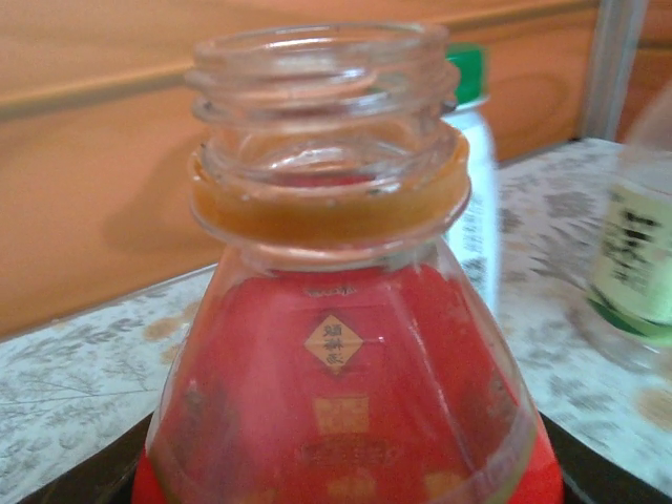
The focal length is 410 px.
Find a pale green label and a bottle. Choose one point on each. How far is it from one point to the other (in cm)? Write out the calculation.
Pale green label: pixel (631, 282), depth ≈ 23.3 cm
Bottle: pixel (473, 236), depth ≈ 17.0 cm
Difference across the image ≈ 11.5 cm
Depth difference = 23.3 - 17.0 = 6.3 cm
Total distance = √(difference across the image² + depth difference²) = √(11.5² + 6.3²) = 13.1 cm
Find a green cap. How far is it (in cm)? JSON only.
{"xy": [467, 57], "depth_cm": 15.2}
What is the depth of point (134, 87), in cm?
36.7
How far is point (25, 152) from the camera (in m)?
0.351
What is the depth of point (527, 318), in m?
0.310
